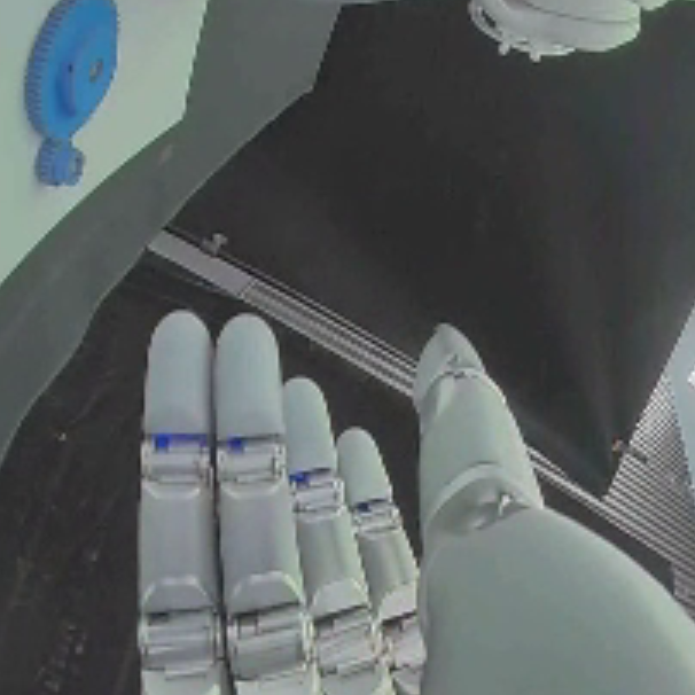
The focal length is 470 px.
Compute the depth of the spot at column 256, row 252 in camera coordinates. In centimeters, please. Roughly is fine.
Answer:
112 cm.
Is the spot at column 259, row 153 at less than 50 cm from the camera? (Y/N)
Answer:
N.
How much distance separates the camera from the spot at column 662, row 486 in centimeters? Roughly is fine.
Answer:
134 cm.
What depth does the camera see the spot at column 369, row 184 at in centimeters? Roughly is fine.
Answer:
109 cm.
From where this photo was taken, how far away is the spot at column 593, row 208 in centimeters? Roughly is fine.
Answer:
109 cm.
Could you check if the spot at column 569, row 98 is closer to the camera than 140 cm? (Y/N)
Answer:
Y.
distance from camera to the spot at column 146, row 301 in centimeters? Roughly is fine.
Answer:
95 cm.
If you measured straight from the spot at column 662, row 486 to the spot at column 256, row 252 with a ruler, what would you get in centimeters? Roughly is fine.
Answer:
142 cm.
